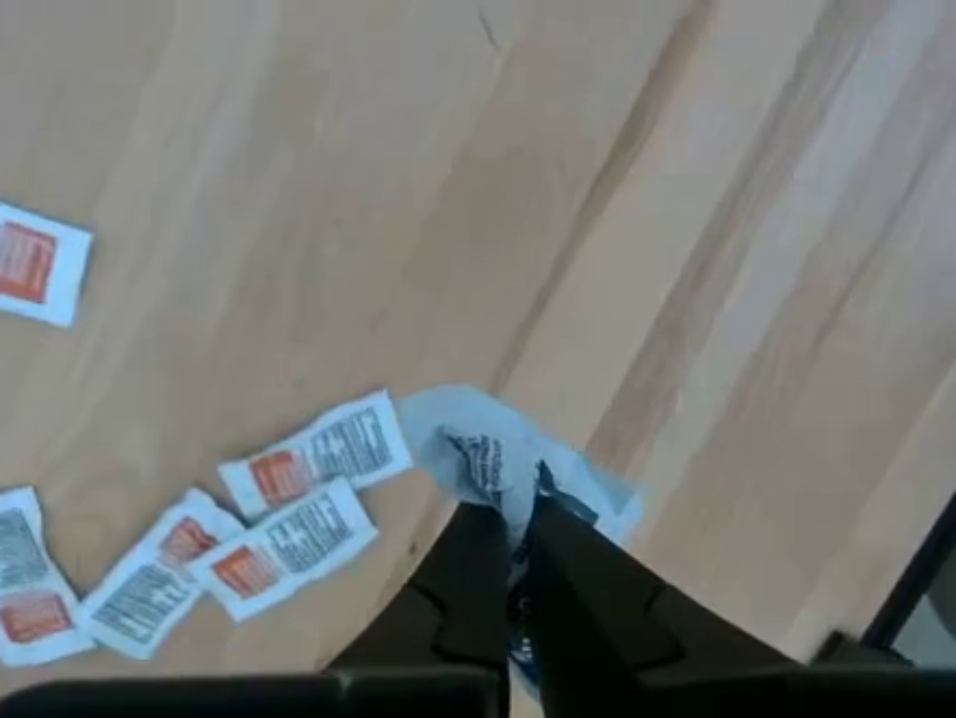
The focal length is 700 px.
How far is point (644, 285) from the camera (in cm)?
25.5
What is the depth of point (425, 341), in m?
0.24
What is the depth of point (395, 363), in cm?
24.1
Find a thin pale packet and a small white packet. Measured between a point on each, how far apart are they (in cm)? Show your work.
Thin pale packet: pixel (139, 604), depth ≈ 24.0 cm
Small white packet: pixel (352, 445), depth ≈ 24.3 cm
Gap across the image ≈ 9.1 cm
Depth gap = 24.3 - 24.0 = 0.3 cm
Straight-line distance = √(gap across the image² + depth gap²) = √(9.1² + 0.3²) = 9.1 cm
